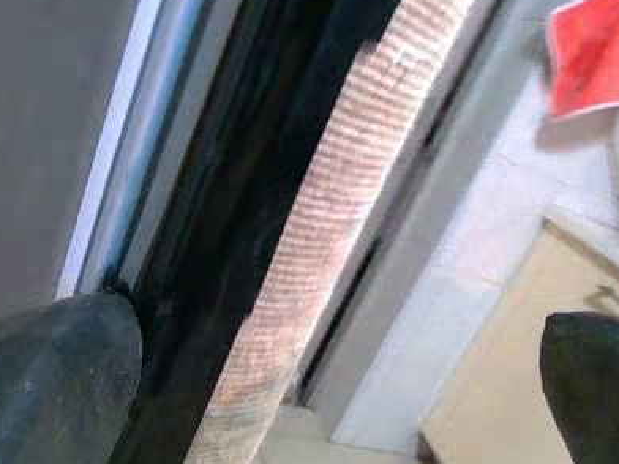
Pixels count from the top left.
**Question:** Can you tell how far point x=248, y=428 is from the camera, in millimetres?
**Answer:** 110 mm.

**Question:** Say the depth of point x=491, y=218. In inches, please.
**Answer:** 42.5 in.

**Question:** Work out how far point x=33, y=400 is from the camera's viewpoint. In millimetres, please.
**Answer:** 64 mm.

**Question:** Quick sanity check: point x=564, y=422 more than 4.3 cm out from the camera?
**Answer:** Yep.

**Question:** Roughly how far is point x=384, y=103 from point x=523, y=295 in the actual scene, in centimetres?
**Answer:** 107.2 cm.

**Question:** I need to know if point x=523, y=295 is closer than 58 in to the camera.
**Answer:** Yep.

